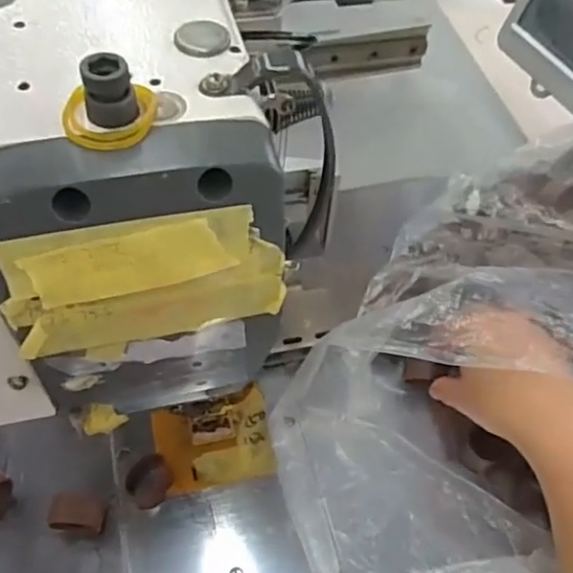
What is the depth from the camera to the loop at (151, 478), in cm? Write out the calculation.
Opposite edges: (149, 454), (149, 510)
Physical size parallel to the image plane ≈ 3.7 cm
Apparent size = 510 − 454 = 56 px
Focal length ≈ 620 px
Depth = focal length × physical size / apparent size = 620 × 3.7 / 56 = 41.0 cm
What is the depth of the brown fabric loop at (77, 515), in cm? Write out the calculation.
Opposite edges: (48, 515), (107, 515)
Physical size parallel to the image plane ≈ 3.7 cm
Apparent size = 107 − 48 = 59 px
Depth = focal length × physical size / apparent size = 620 × 3.7 / 59 = 38.9 cm
